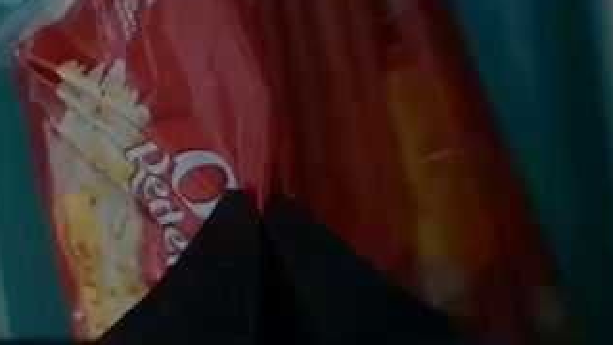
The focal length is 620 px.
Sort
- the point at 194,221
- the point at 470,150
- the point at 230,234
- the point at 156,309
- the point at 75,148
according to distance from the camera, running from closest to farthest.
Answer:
the point at 156,309, the point at 230,234, the point at 194,221, the point at 75,148, the point at 470,150

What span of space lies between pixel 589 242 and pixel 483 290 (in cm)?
5.8

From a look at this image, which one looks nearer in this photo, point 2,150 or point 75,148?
point 75,148

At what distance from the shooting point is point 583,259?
0.747 feet

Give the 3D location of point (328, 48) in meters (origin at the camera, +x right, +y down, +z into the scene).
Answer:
(0.006, -0.036, 0.180)

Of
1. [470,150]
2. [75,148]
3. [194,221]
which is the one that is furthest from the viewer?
[470,150]

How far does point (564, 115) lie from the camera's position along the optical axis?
0.724 ft

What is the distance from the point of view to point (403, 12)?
0.197 m

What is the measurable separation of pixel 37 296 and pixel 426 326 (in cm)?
17.4

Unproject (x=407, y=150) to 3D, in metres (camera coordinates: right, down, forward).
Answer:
(0.029, -0.007, 0.190)

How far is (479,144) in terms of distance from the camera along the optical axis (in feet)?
0.645

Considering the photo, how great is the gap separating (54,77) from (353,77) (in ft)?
0.276

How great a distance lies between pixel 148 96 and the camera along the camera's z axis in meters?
0.130

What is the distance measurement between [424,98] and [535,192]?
62mm

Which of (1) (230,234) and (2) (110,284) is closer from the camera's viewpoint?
(1) (230,234)

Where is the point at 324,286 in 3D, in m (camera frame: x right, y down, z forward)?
(0.002, 0.013, 0.073)

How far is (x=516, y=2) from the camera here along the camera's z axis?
0.220m

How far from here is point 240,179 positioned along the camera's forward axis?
0.114 metres

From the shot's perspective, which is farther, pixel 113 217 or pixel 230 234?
pixel 113 217

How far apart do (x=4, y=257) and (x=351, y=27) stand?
0.133m

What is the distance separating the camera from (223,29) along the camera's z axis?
0.115 m

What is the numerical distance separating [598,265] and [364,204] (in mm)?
96

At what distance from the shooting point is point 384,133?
186 mm
